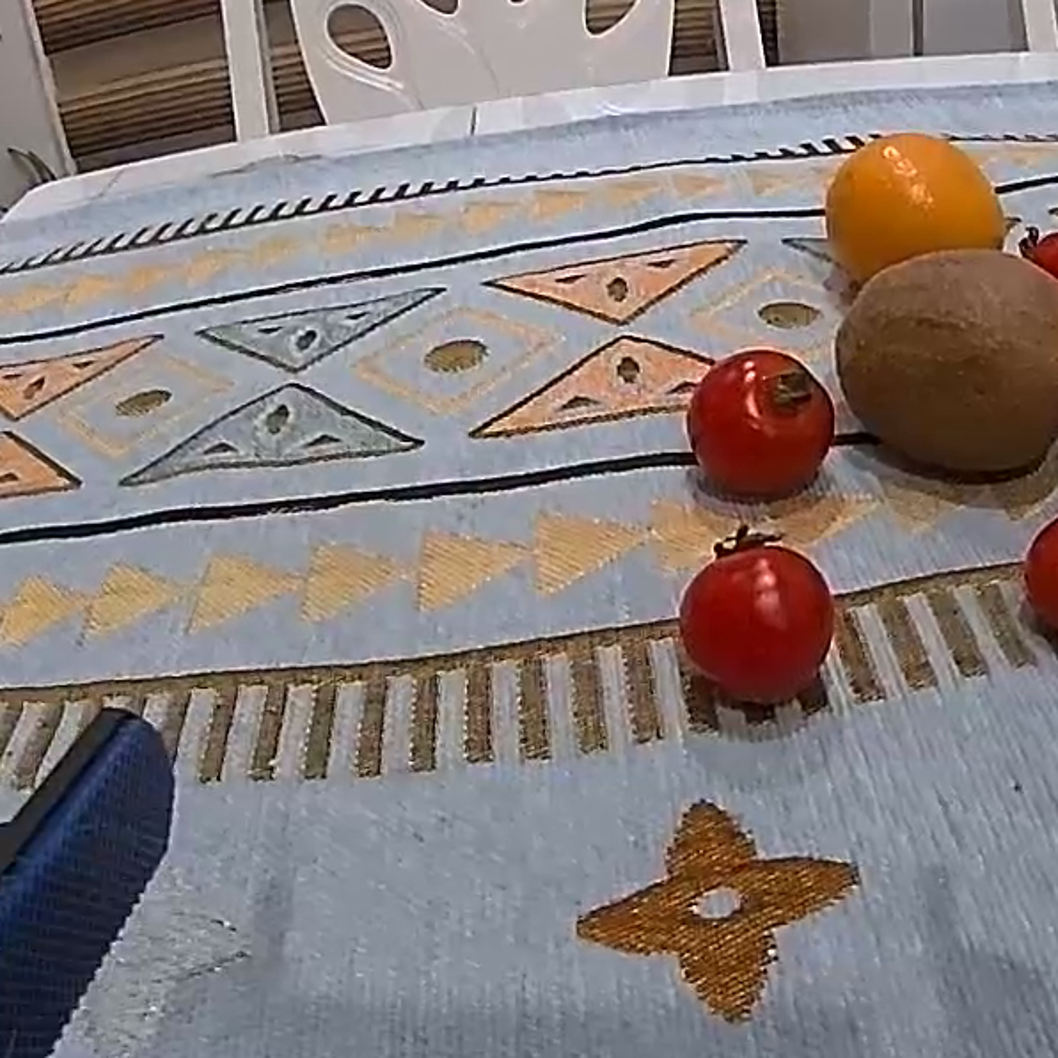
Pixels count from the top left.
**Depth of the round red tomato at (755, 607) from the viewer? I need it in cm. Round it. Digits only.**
19

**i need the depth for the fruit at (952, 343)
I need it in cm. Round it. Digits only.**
24

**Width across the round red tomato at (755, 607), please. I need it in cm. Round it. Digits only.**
3

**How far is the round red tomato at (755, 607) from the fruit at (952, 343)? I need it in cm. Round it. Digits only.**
9

